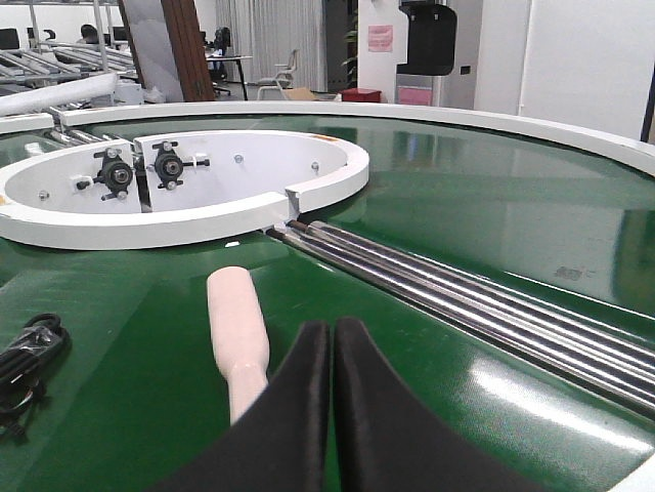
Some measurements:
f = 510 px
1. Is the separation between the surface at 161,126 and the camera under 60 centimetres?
no
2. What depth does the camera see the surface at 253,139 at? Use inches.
approx. 44.8 inches
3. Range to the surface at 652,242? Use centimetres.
approx. 62.3 centimetres
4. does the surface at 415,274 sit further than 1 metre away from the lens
no
